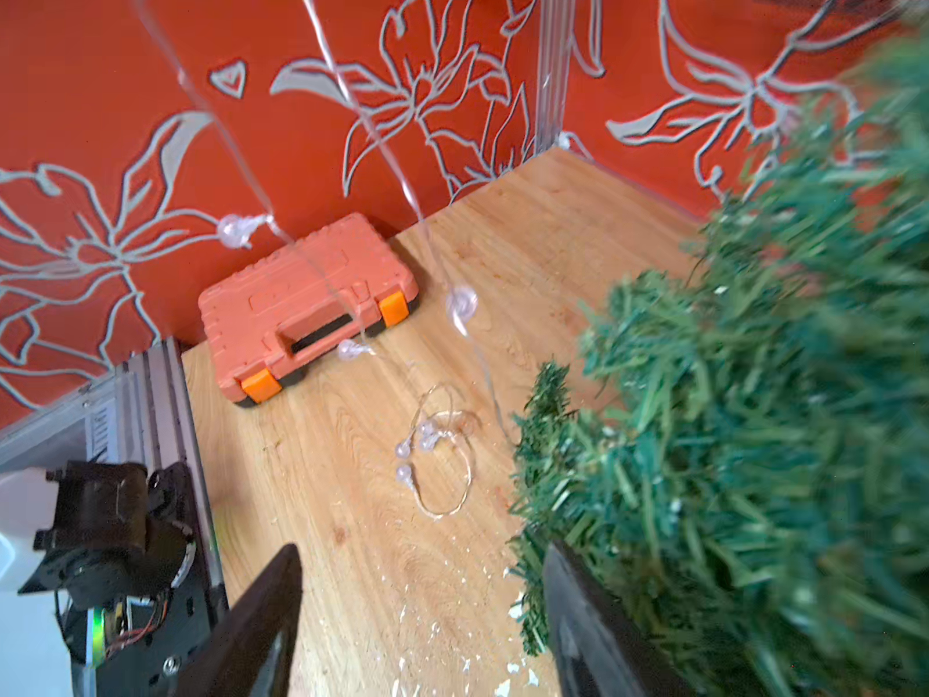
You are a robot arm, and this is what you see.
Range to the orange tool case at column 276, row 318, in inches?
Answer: 19.9 in
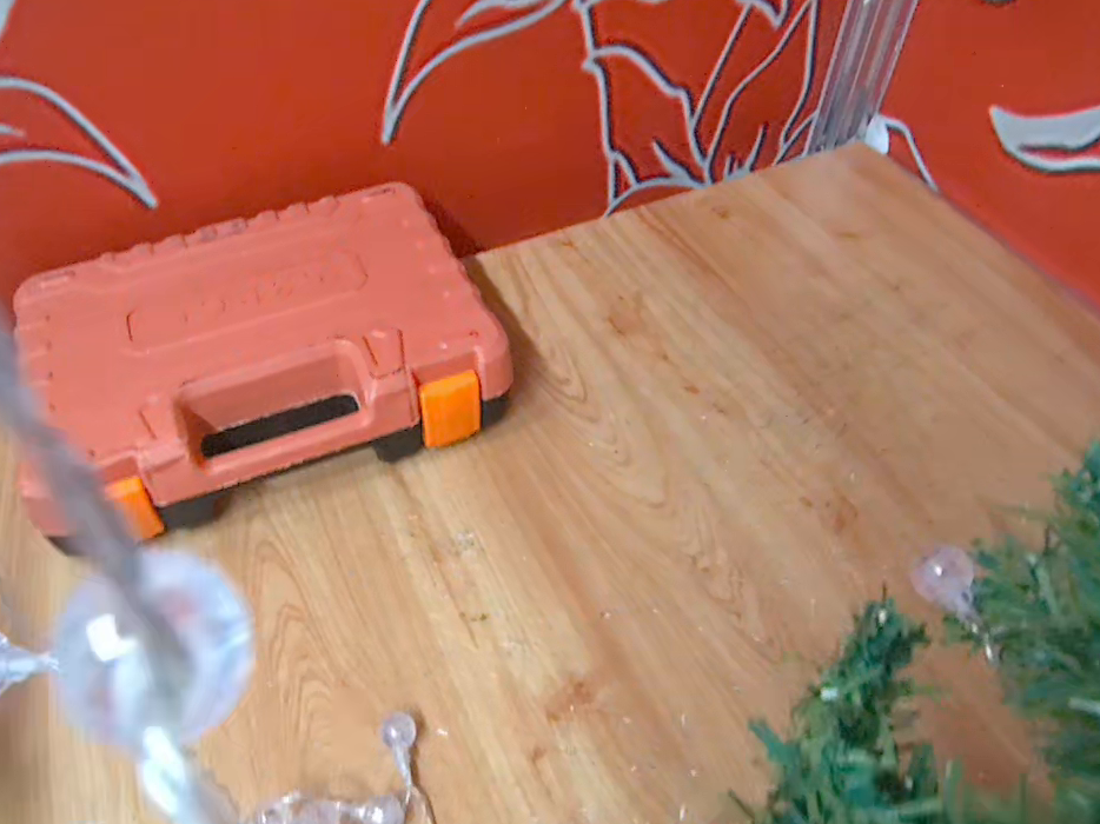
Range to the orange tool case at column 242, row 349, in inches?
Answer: 17.7 in
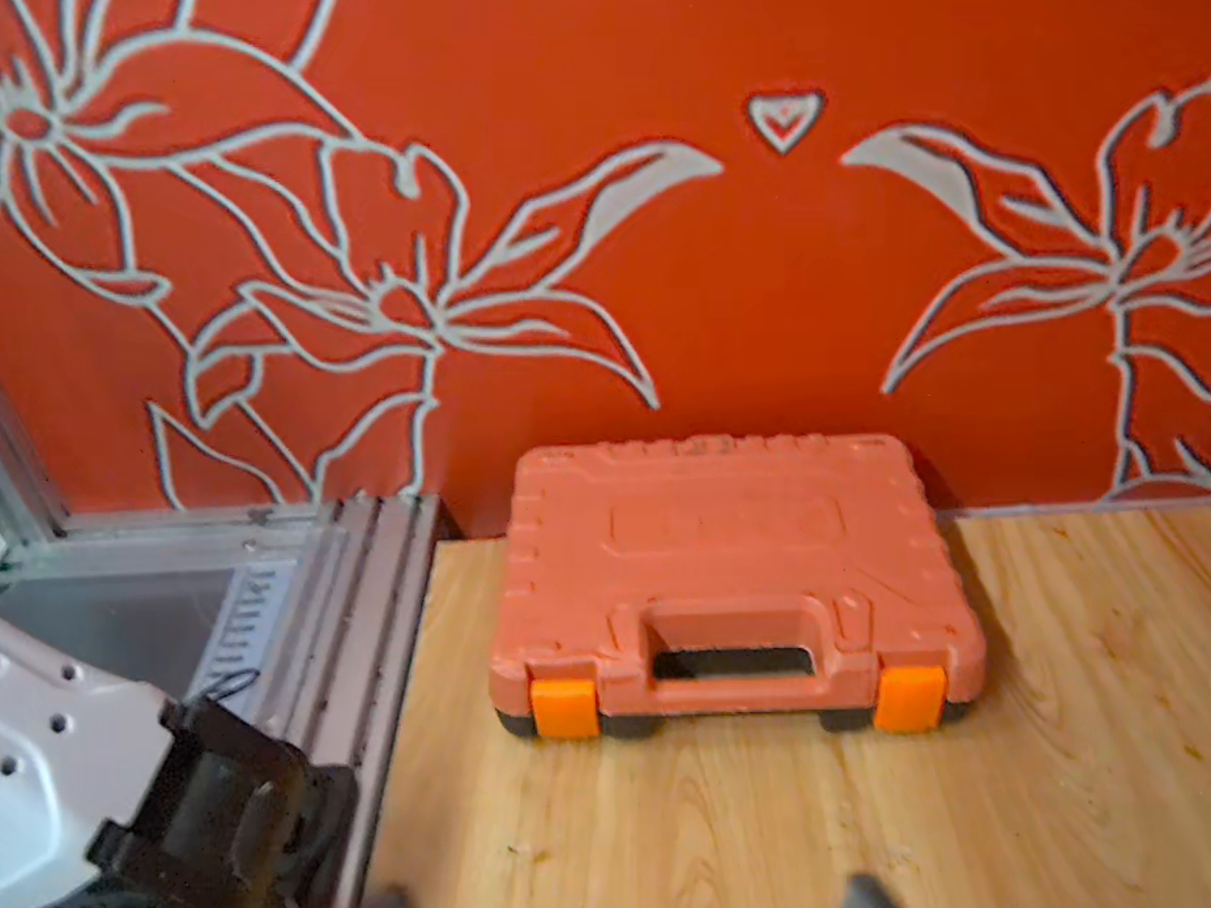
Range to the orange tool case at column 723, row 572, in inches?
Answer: 20.3 in
